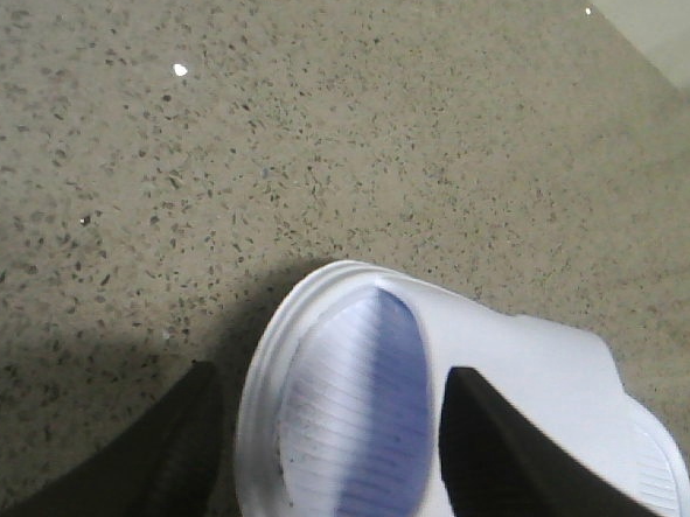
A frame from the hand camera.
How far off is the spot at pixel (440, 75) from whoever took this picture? Somewhere near 11.3 in.
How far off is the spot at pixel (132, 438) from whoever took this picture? Somewhere near 3.2 in.
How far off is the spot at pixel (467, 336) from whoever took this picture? Somewhere near 7.1 in.
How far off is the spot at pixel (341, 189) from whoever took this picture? Somewhere near 8.7 in.
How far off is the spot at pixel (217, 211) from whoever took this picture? Somewhere near 7.2 in.
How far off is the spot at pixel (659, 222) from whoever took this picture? Somewhere near 16.2 in.
